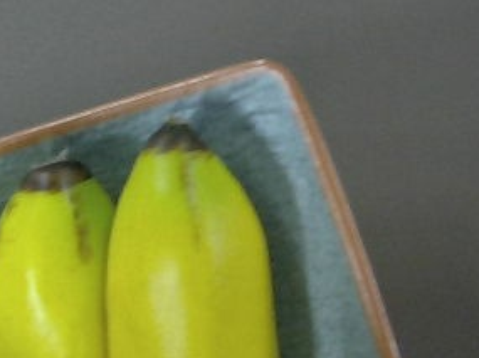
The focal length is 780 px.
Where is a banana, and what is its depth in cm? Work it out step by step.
Position in the image: (190, 301)
Edge pixels: (109, 327), (273, 320)
Size in pixels = sqrt((273 - 109)^2 + (327 - 320)^2) = 164 px
True size ≈ 3.9 cm
Distance from the camera = focal length * true size / size in pixels = 780 * 3.9 / 164 = 18.5 cm
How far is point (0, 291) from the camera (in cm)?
19.3
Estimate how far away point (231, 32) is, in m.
0.266
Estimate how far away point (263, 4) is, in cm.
26.5
